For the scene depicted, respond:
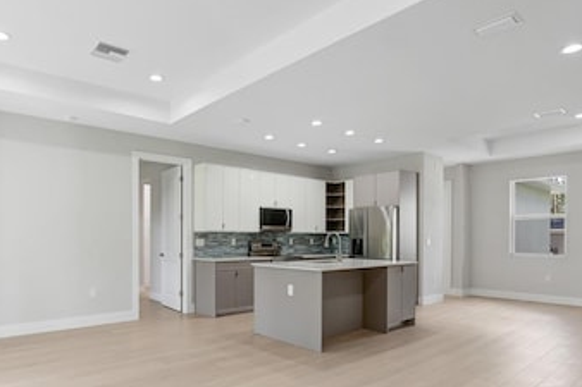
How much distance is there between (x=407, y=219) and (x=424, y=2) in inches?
197

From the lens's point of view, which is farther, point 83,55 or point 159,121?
point 159,121

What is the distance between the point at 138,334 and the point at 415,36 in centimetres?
418

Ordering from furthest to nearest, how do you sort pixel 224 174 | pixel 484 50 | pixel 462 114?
pixel 224 174, pixel 462 114, pixel 484 50

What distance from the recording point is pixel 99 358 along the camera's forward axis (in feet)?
11.7

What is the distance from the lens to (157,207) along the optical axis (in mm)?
7355

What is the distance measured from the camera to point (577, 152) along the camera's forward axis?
7.75 metres

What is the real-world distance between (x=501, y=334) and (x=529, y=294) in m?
3.37

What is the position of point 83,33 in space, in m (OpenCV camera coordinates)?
(-1.83, -1.35, 3.51)

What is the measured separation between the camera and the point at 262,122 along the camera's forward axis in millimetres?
5596

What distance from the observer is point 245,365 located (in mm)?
3531

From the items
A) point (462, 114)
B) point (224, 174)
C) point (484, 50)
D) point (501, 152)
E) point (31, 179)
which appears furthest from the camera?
point (501, 152)

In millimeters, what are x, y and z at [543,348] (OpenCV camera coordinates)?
(2618, 1694, 4530)

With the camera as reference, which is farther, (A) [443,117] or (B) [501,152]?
(B) [501,152]

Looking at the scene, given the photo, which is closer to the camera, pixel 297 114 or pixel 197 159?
pixel 297 114

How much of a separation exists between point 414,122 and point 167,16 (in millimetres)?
3736

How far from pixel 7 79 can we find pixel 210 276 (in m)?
3.58

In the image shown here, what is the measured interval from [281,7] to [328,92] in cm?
135

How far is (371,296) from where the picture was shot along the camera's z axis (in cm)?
523

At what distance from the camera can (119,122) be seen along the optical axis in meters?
5.27

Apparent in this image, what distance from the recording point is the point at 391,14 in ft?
10.1

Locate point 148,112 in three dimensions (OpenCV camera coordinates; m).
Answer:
(-1.89, -1.01, 5.23)

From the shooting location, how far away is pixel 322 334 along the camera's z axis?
428 cm
